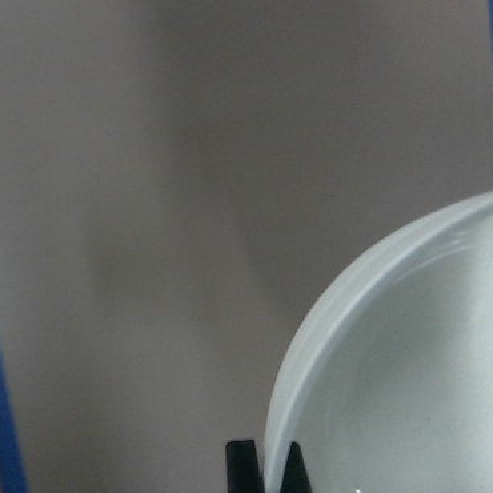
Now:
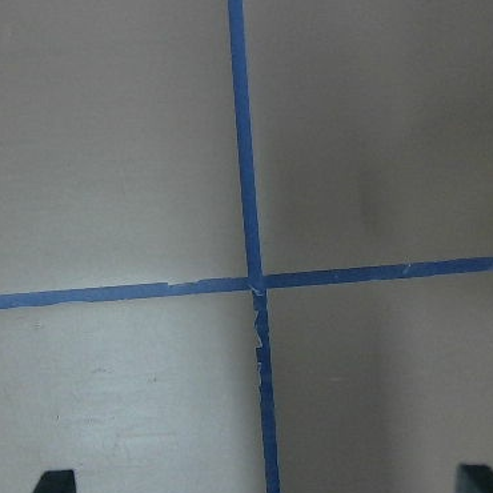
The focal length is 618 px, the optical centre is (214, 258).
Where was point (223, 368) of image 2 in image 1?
out of view
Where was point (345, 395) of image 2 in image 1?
out of view
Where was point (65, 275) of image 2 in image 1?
out of view
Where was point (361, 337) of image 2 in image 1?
out of view
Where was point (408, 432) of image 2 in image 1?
out of view
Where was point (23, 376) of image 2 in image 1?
out of view
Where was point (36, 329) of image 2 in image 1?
out of view
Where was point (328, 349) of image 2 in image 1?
out of view
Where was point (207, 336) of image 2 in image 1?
out of view
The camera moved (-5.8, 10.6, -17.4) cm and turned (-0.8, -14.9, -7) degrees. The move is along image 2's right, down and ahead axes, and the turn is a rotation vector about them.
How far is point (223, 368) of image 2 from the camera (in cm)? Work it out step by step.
Match in image 1: out of view, so can't triangulate
Depth by eye ≈ 44.3 cm
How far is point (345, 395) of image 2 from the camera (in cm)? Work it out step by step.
Match in image 1: out of view, so can't triangulate
Depth by eye ≈ 44.2 cm
